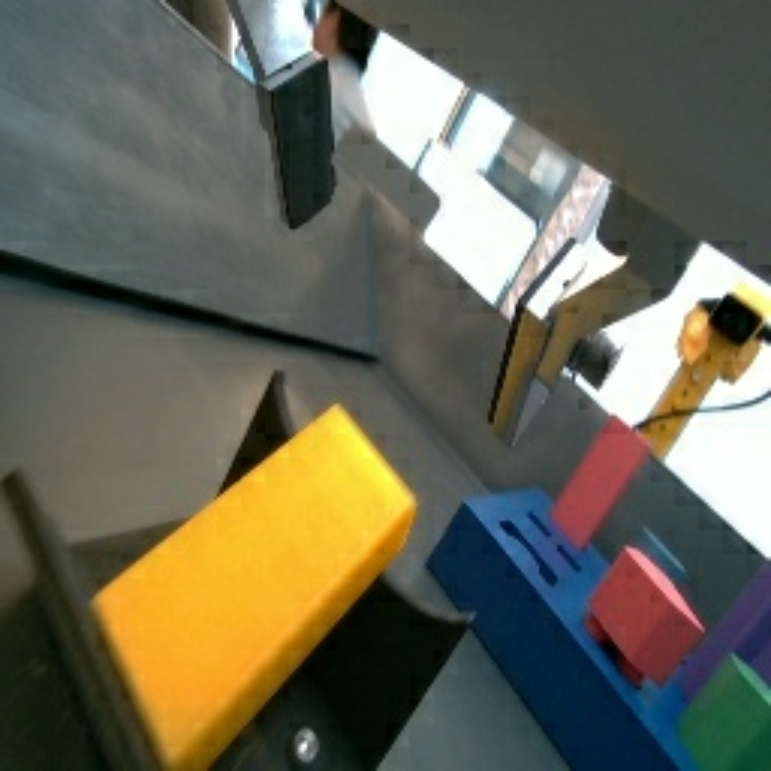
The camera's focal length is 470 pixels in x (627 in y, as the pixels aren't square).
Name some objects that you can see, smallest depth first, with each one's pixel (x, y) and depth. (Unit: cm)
1. red rectangular block: [643, 612]; 30.0 cm
2. blue shape sorter box: [501, 558]; 33.0 cm
3. purple block: [745, 630]; 33.1 cm
4. red rectangular block: [600, 477]; 45.3 cm

